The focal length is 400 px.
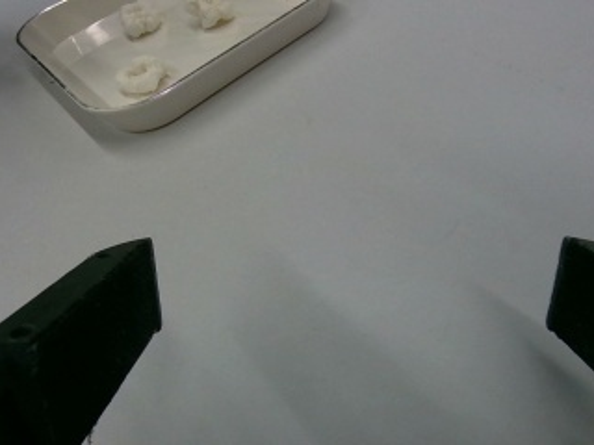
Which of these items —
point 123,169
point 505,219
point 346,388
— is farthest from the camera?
point 123,169

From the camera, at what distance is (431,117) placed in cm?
15.8

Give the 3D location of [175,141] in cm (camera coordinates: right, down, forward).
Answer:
(-5.3, -3.6, 18.1)

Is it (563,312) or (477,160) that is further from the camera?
(477,160)

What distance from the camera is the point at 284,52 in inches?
8.19

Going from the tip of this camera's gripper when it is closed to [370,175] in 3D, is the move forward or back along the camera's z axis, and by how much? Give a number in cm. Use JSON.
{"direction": "forward", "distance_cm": 3.4}

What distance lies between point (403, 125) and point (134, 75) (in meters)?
0.138

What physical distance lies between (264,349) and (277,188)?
2.41 inches

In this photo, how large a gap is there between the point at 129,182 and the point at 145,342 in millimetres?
103

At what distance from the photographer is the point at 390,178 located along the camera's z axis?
143mm

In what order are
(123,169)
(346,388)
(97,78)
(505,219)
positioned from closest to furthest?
(346,388), (505,219), (123,169), (97,78)

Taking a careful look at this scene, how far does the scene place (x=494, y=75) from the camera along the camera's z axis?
166 mm

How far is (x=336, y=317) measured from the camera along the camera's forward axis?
116 millimetres

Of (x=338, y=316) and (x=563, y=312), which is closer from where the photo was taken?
(x=563, y=312)

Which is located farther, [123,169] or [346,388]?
[123,169]

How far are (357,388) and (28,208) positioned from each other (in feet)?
0.504

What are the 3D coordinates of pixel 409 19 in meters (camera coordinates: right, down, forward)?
(0.058, -0.105, 0.204)

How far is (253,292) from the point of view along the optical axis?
0.416 ft

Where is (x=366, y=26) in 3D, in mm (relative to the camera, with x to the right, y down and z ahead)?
(36, -102, 207)

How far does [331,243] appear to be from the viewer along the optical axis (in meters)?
0.132

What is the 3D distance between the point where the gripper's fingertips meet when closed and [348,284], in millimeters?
16

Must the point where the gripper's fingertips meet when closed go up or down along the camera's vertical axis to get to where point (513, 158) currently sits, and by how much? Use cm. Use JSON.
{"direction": "up", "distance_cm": 2.9}

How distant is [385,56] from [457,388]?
15.0 centimetres

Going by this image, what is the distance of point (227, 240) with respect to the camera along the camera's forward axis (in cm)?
14.2

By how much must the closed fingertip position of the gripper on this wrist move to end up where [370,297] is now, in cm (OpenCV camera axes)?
(0.8, 1.6, 0.6)

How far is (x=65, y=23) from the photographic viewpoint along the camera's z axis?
26.0cm

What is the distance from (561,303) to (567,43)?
0.468 feet
